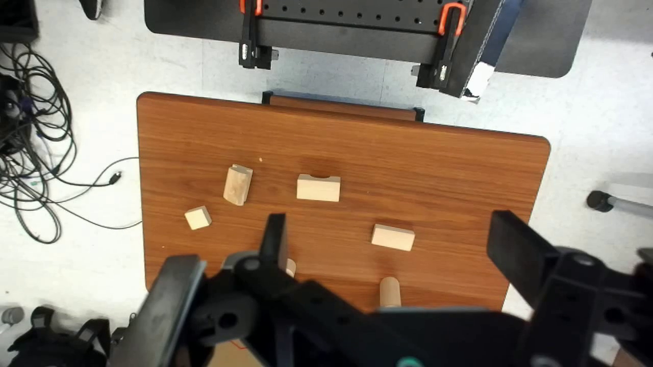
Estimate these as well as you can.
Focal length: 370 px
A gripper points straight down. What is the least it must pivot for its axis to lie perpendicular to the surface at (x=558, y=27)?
Approximately 2 deg
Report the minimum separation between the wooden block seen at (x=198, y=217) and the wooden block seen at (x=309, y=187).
Approximately 146 mm
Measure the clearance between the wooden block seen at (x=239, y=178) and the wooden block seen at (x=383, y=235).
Approximately 196 mm
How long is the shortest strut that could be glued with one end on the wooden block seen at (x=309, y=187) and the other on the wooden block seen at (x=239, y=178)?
Approximately 69 mm
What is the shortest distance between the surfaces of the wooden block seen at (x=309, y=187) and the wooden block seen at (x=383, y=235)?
Approximately 73 mm
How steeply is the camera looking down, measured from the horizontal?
Approximately 71 deg
